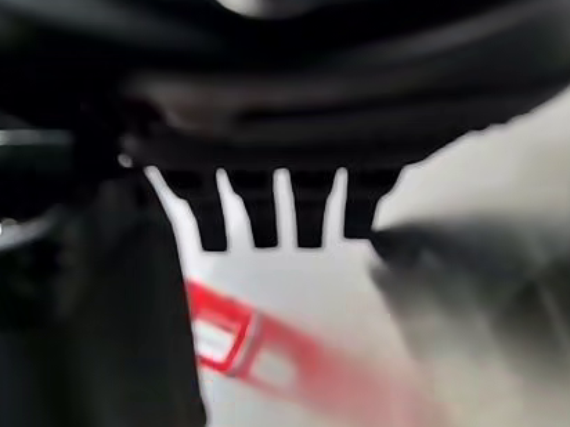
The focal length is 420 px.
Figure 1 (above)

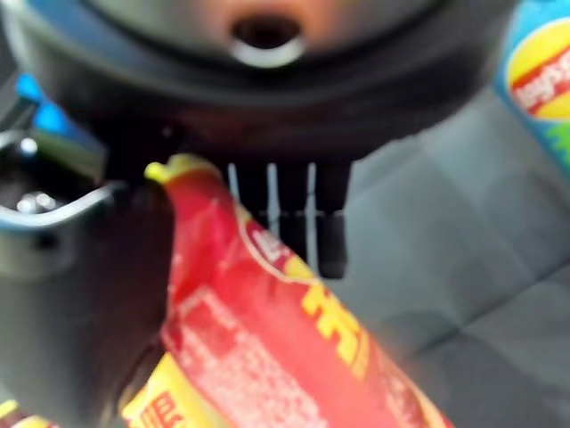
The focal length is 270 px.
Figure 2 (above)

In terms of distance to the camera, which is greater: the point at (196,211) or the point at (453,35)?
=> the point at (196,211)
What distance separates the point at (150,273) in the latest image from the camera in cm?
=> 6.2 cm
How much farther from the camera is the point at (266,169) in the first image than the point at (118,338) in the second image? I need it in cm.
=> 2.7 cm
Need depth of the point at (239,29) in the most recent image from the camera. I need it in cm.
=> 4.3 cm
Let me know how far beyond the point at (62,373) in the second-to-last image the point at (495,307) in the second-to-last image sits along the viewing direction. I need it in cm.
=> 5.1 cm
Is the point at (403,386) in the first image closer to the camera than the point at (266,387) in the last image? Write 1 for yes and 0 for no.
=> 0
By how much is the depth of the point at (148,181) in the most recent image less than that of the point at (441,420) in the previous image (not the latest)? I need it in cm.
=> 4.5 cm
